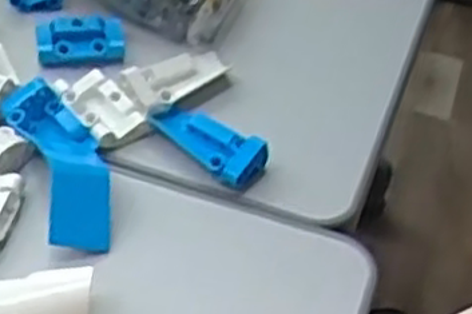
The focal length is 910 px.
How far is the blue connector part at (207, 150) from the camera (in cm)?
48.9
